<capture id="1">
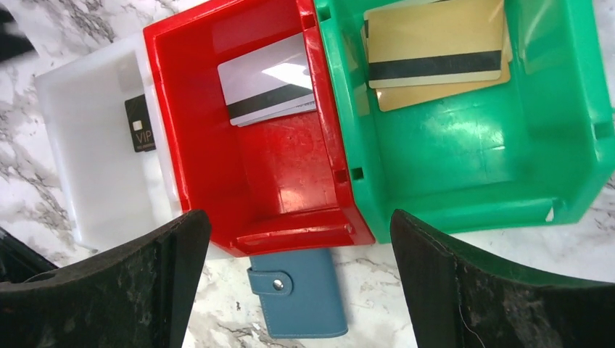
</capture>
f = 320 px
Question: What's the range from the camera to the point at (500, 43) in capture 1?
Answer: 7.9 inches

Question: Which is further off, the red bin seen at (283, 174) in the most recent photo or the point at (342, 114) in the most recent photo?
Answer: the red bin seen at (283, 174) in the most recent photo

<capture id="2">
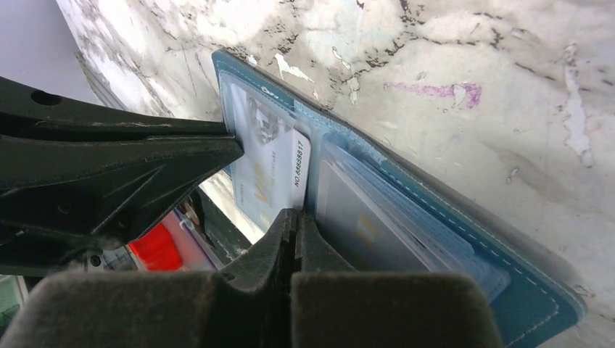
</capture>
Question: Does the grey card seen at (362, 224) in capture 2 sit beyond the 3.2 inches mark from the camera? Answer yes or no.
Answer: yes

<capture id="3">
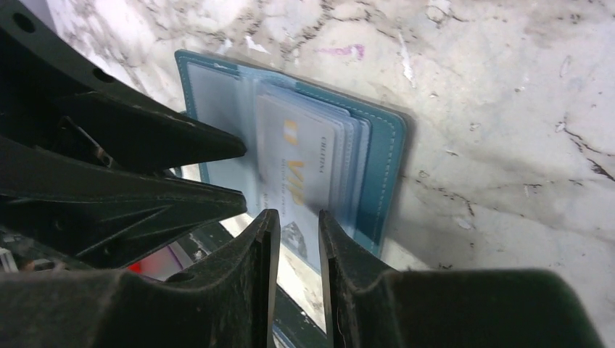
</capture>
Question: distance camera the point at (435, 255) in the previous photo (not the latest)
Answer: 3.8 inches

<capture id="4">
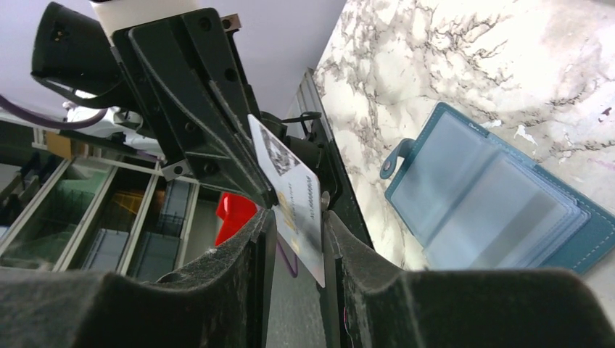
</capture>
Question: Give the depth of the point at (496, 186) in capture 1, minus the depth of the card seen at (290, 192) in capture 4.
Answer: 2.8 inches

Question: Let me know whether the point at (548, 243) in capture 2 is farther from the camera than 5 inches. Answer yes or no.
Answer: no

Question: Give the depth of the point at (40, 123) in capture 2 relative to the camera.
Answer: 4.8 inches

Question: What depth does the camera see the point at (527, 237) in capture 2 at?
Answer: 3.1 inches

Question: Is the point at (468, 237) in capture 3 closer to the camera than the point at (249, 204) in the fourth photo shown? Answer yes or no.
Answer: yes

